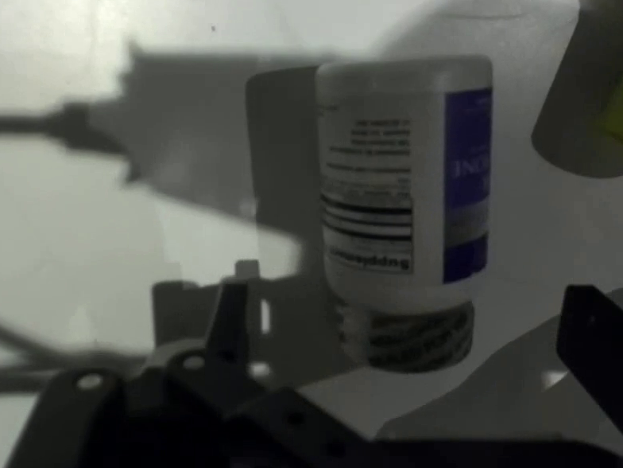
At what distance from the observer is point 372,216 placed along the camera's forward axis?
0.152m

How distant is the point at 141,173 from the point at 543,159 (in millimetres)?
132

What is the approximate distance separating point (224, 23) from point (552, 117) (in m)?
0.111

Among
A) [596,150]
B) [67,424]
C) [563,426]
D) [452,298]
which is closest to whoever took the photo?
[67,424]

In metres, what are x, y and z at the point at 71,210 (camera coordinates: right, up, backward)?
(-0.073, 0.007, -0.176)

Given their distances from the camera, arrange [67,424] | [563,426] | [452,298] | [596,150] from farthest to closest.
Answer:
[563,426], [596,150], [452,298], [67,424]

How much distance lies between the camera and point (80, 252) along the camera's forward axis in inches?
7.09

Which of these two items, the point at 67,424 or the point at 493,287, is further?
the point at 493,287

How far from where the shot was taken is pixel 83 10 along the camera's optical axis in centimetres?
16.2

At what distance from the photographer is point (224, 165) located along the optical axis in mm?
181

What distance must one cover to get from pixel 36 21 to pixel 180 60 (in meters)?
0.040

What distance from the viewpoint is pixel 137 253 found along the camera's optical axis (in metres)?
0.183

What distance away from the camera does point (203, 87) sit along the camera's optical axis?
0.567 feet

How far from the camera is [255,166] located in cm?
18.2

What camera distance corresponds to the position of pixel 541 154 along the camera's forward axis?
19.8 centimetres

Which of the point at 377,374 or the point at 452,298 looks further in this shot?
the point at 377,374

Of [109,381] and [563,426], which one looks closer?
[109,381]

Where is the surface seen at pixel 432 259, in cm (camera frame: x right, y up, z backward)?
(3.1, -0.6, -15.2)

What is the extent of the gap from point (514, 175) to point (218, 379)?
132 millimetres

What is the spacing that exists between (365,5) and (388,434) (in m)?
0.152

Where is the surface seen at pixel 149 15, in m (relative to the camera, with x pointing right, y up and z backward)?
(-0.046, 0.063, -0.165)

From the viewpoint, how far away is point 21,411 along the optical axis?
0.190 metres

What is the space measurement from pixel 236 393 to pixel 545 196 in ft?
0.467
